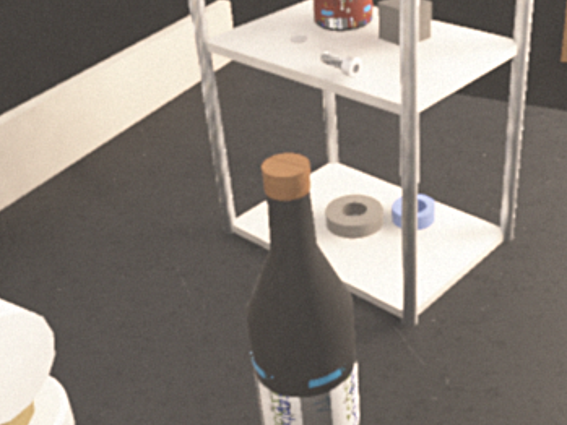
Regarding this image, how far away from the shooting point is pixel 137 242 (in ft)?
3.19

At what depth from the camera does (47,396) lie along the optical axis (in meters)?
0.72

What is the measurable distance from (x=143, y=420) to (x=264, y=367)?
0.743 ft

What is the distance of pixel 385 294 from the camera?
32.48 inches

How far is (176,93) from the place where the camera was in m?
1.33

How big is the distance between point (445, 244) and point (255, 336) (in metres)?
0.41

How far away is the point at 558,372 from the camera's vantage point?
28.36 inches

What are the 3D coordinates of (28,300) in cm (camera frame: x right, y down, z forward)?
(-28.0, 9.8, 89.3)

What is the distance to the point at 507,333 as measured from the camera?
0.77 meters

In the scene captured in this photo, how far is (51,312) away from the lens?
34.35 inches

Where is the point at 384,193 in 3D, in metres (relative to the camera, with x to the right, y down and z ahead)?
(0.130, -0.024, 0.994)

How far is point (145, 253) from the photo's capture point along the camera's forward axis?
3.113 feet
